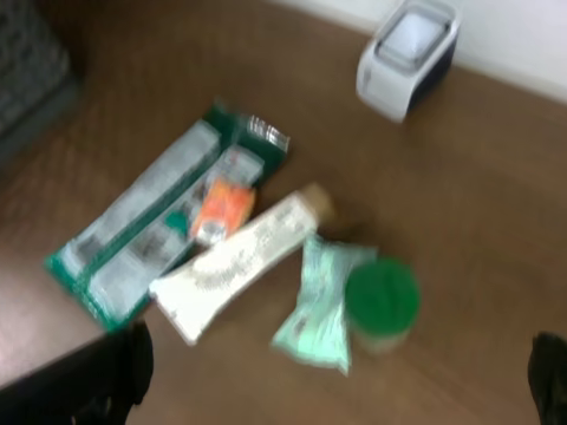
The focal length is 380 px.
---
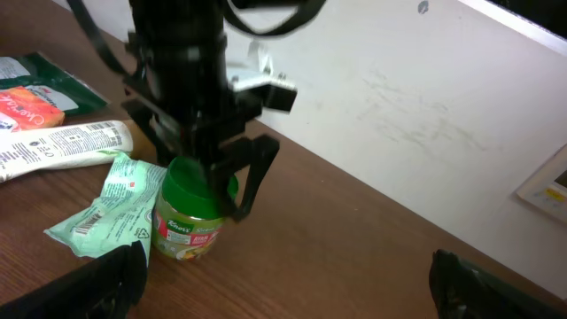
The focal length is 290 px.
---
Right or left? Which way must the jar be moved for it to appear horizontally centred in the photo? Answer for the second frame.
right
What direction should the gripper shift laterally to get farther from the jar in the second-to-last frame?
left
